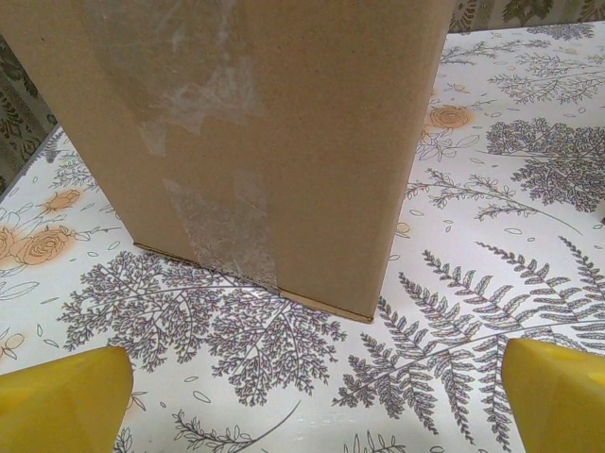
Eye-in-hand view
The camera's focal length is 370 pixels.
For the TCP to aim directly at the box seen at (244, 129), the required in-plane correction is 20 mm to the left and 50 mm up.
